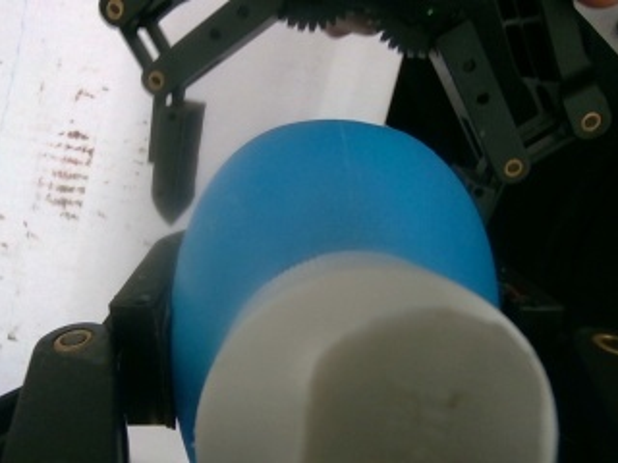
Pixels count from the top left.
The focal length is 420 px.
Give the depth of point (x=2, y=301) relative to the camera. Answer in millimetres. 330 millimetres.
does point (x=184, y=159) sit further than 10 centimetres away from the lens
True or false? True.
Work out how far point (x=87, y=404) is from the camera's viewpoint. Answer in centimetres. 6.3 centimetres.
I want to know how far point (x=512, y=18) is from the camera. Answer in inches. 5.1 inches.
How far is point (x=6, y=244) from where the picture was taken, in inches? 12.9 inches.
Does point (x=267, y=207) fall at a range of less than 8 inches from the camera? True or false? True.
